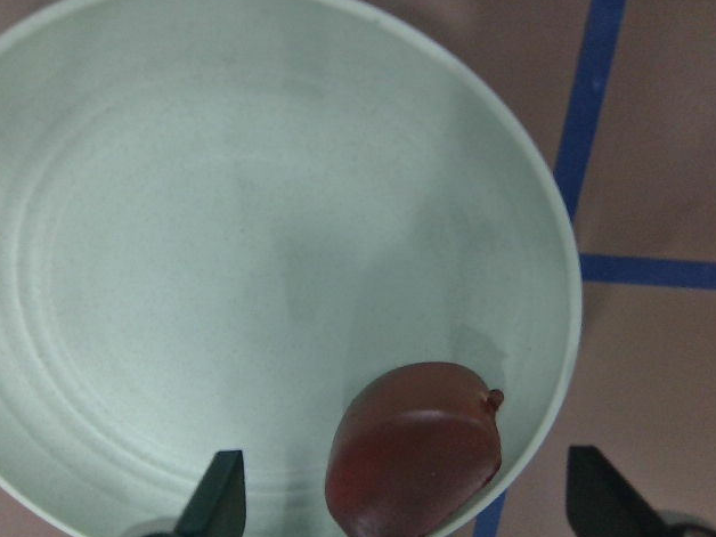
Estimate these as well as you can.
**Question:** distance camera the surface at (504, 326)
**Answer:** Maybe 17.2 cm.

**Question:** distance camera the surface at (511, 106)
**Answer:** I'd say 15.6 cm.

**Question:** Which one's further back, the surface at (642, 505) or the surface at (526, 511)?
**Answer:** The surface at (526, 511), I'd say.

